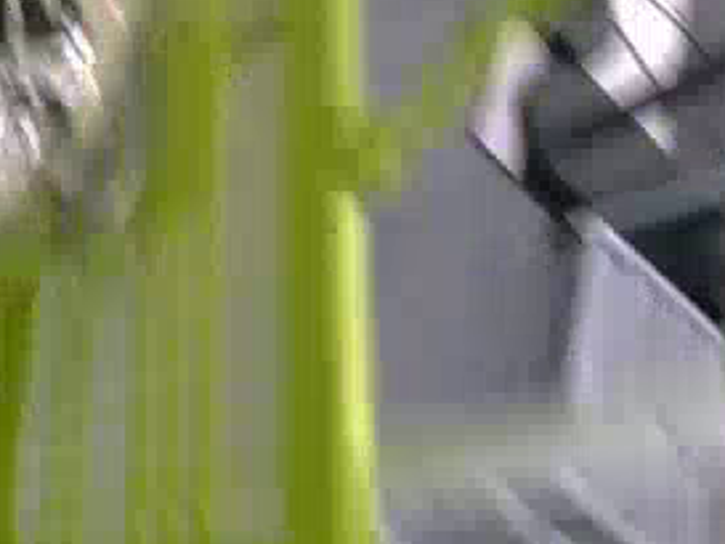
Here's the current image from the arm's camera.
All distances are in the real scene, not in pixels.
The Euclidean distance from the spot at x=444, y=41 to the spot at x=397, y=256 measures 0.52 m.
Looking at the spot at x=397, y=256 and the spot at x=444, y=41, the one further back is the spot at x=444, y=41.
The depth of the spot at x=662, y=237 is 2.39 m.
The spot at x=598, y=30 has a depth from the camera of 2.43 m.
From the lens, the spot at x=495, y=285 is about 1.94 m away.
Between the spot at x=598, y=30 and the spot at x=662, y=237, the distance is 0.49 m.
